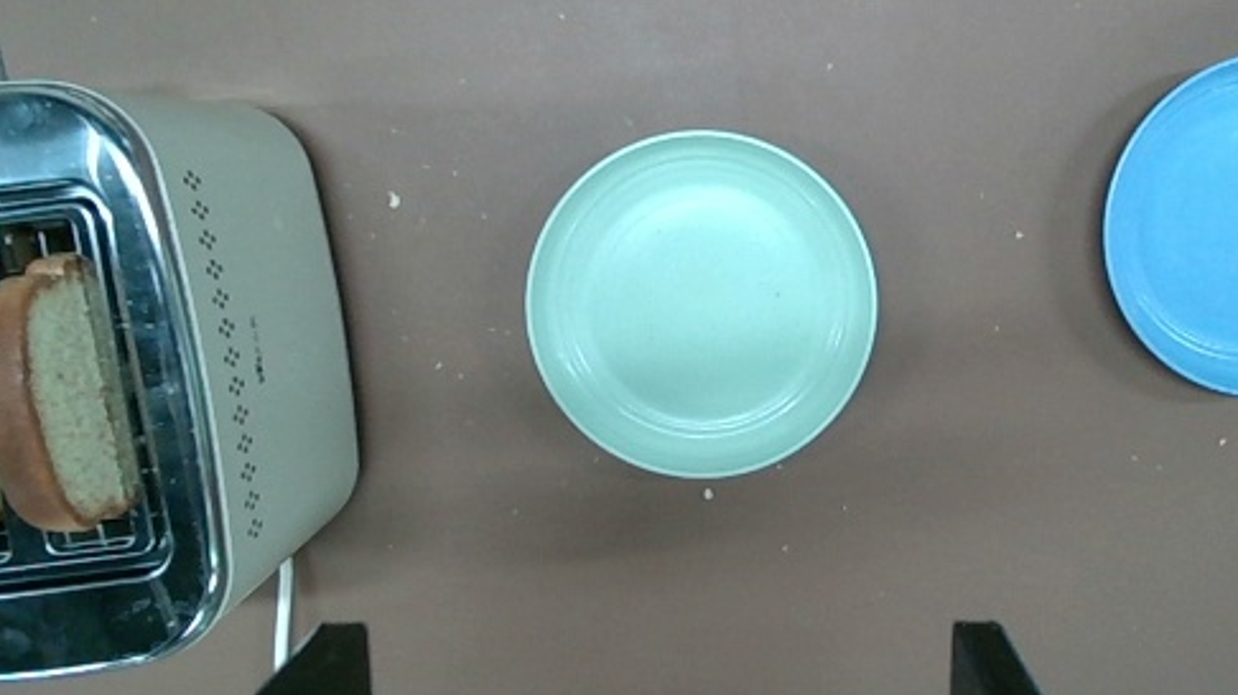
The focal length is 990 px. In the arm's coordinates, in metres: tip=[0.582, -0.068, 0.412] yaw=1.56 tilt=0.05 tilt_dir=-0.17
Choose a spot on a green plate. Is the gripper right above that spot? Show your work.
Green plate: at (704, 278)
Spot straight below the gripper: (714, 281)
Error right in the picture ≈ -0.006 m
Error up in the picture ≈ 0.002 m
Picture right, in the arm's axes = (cos(yaw), sin(yaw)) = (cos(1.56), sin(1.56)) = (0.011, 1.000)
Picture up, in the arm's axes = (-sin(yaw), cos(yaw)) = (-1.000, 0.011)
Move = error right × picture right + error up × picture up = -0.006 × (0.011, 1.000) + 0.002 × (-1.000, 0.011) = (-0.002, -0.006) m
Target = tip + move = (0.582, -0.068) + (-0.002, -0.006) = (0.580, -0.074) m
Length of the move = √((-0.002)² + (-0.006)²) = 0.006 m
Lined up (within 0.02 m)? 0.006 < 0.02, so yes
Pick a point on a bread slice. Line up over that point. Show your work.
Bread slice: at (47, 360)
Spot straight below the gripper: (714, 281)
Error right in the picture ≈ -0.248 m
Error up in the picture ≈ 0.004 m
Picture right, in the arm's axes = (cos(yaw), sin(yaw)) = (cos(1.56), sin(1.56)) = (0.011, 1.000)
Picture up, in the arm's axes = (-sin(yaw), cos(yaw)) = (-1.000, 0.011)
Move = error right × picture right + error up × picture up = -0.248 × (0.011, 1.000) + 0.004 × (-1.000, 0.011) = (-0.007, -0.248) m
Target = tip + move = (0.582, -0.068) + (-0.007, -0.248) = (0.575, -0.316) m
Length of the move = √((-0.007)² + (-0.248)²) = 0.248 m
Lined up to begin with (within 0.02 m)? 0.248 ≥ 0.02, so no
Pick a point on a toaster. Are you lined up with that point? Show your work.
Toaster: at (189, 197)
Spot straight below the gripper: (714, 281)
Error right in the picture ≈ -0.223 m
Error up in the picture ≈ 0.062 m
Picture right, in the arm's axes = (cos(yaw), sin(yaw)) = (cos(1.56), sin(1.56)) = (0.011, 1.000)
Picture up, in the arm's axes = (-sin(yaw), cos(yaw)) = (-1.000, 0.011)
Move = error right × picture right + error up × picture up = -0.223 × (0.011, 1.000) + 0.062 × (-1.000, 0.011) = (-0.064, -0.222) m
Target = tip + move = (0.582, -0.068) + (-0.064, -0.222) = (0.518, -0.290) m
Length of the move = √((-0.064)² + (-0.222)²) = 0.231 m
Lined up (within 0.02 m)? 0.231 ≥ 0.02, so no
